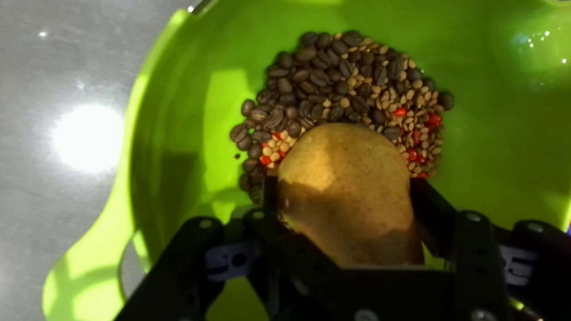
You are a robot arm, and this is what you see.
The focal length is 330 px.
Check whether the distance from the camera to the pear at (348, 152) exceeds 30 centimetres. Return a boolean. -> False
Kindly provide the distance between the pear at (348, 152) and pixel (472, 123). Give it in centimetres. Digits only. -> 8.3
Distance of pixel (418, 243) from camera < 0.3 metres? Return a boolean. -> True
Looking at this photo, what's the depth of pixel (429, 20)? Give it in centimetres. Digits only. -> 16.5
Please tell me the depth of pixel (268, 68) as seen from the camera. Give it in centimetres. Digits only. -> 17.7
